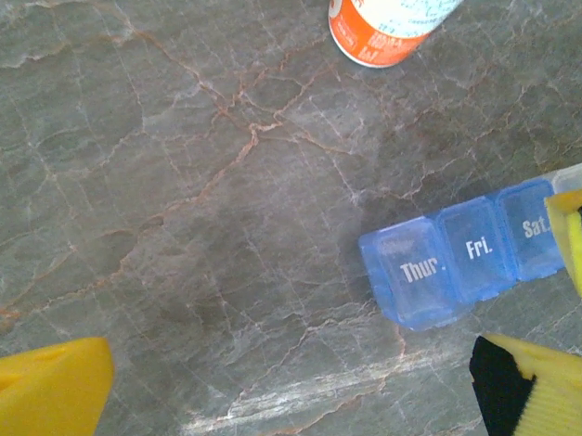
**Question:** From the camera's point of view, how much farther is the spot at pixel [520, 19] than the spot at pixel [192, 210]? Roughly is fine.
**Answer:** 30 millimeters

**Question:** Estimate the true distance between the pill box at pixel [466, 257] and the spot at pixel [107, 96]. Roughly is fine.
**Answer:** 162 millimeters

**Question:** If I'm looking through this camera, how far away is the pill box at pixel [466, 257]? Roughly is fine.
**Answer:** 148 millimeters

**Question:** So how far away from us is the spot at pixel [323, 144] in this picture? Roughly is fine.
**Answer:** 164 millimeters

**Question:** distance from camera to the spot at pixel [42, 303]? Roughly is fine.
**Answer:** 143 millimeters

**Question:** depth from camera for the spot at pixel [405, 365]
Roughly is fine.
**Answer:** 166 millimeters

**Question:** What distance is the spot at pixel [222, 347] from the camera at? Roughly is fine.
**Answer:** 153 millimeters

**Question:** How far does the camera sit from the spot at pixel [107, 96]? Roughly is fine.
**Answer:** 150 millimeters

